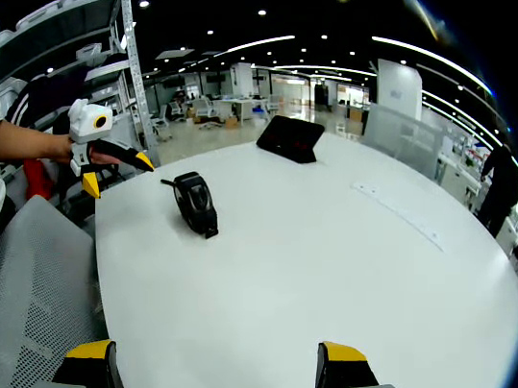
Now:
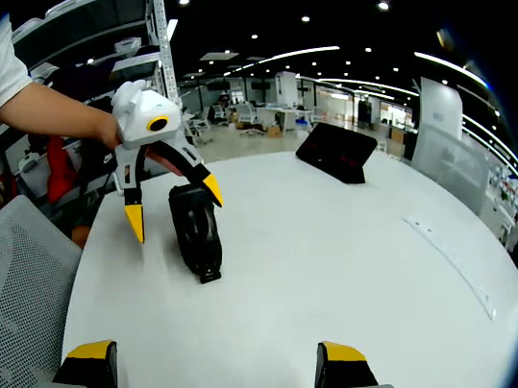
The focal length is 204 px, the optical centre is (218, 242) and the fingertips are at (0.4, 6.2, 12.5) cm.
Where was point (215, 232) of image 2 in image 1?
[211, 204]
